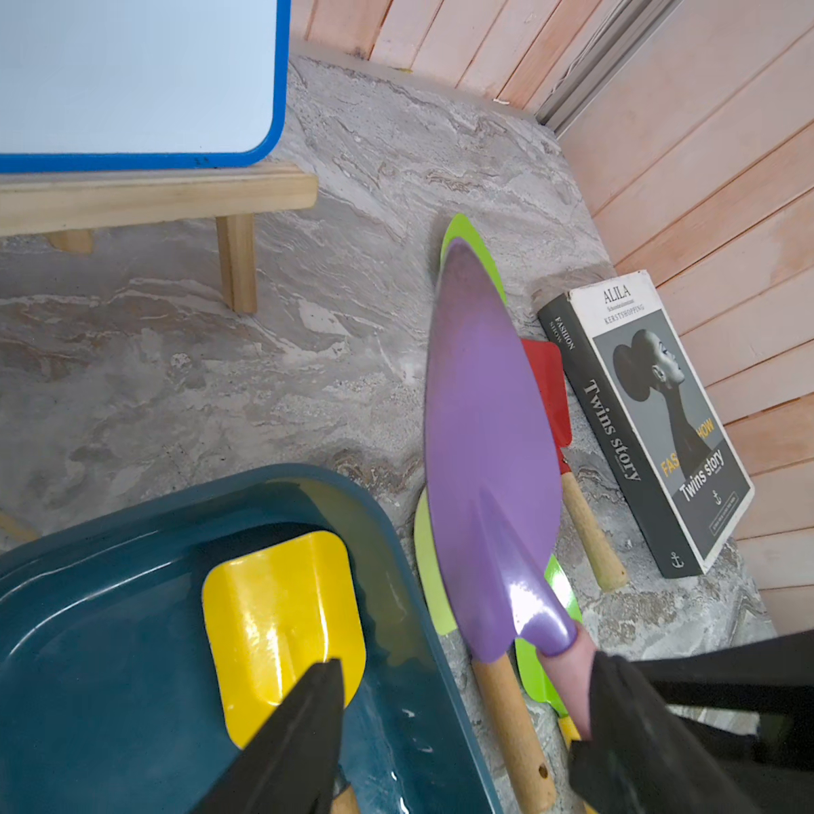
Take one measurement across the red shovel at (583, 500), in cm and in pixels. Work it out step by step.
Physical size ≈ 20.2 cm
Opposite edges: (535, 340), (611, 590)
Size in the image = √((611 - 535)² + (590 - 340)²) = 261 px
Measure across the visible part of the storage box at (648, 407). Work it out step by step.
Physical size ≈ 26.9 cm
Opposite edges: (590, 285), (718, 553)
Size in the image = √((718 - 590)² + (553 - 285)²) = 297 px
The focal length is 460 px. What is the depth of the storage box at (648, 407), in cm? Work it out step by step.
Depth = focal length × physical size / size in the image = 460 × 26.9 / 297 = 41.7 cm
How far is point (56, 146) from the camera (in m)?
0.157
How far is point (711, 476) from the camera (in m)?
0.474
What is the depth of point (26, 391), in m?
0.202
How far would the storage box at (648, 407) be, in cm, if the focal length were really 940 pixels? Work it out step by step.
Depth = focal length × physical size / size in the image = 940 × 26.9 / 297 = 85.1 cm
